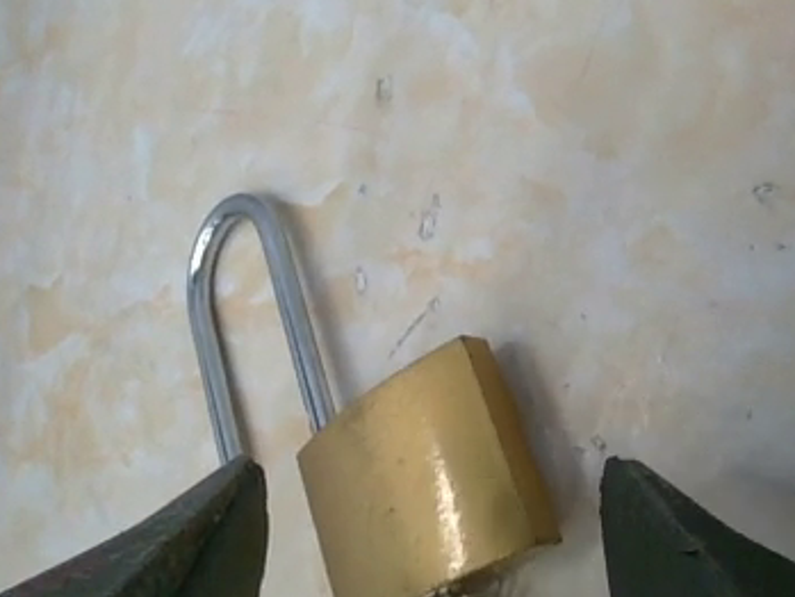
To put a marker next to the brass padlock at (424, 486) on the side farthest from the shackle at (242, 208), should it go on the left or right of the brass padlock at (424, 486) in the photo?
Right.
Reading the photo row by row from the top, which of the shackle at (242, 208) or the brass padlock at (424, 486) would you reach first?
The shackle.
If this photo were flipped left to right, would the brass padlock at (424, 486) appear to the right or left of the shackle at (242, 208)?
Left.
